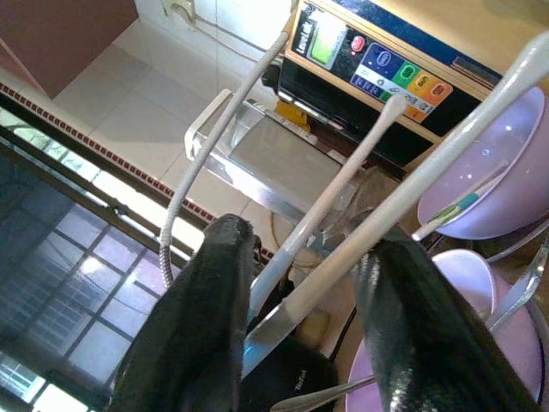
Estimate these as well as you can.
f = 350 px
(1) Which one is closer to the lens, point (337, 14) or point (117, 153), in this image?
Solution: point (337, 14)
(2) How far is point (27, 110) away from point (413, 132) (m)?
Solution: 1.280
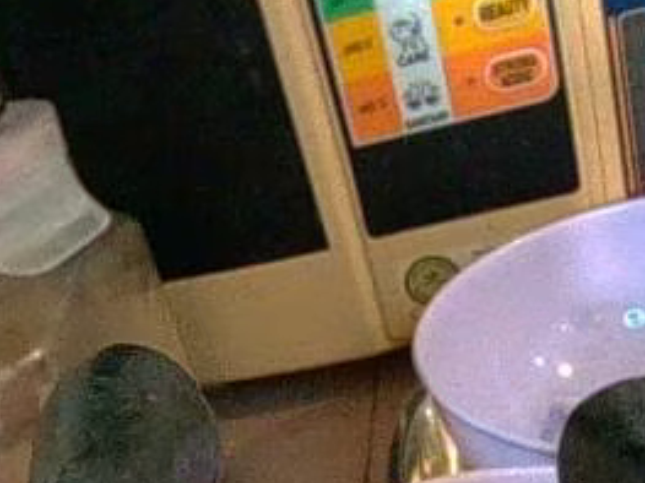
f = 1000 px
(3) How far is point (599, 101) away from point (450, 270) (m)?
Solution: 0.073
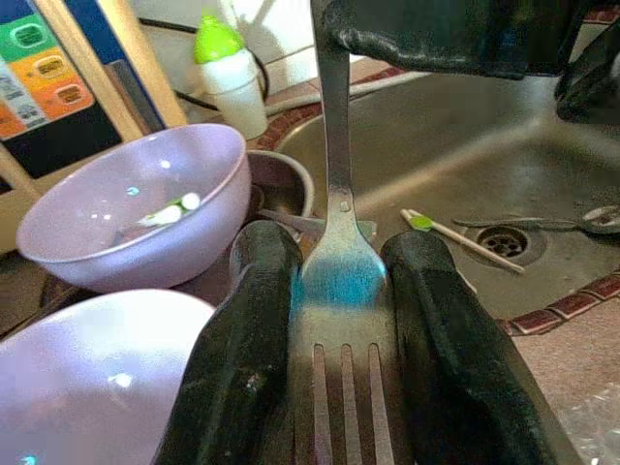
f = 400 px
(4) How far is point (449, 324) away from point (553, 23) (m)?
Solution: 0.071
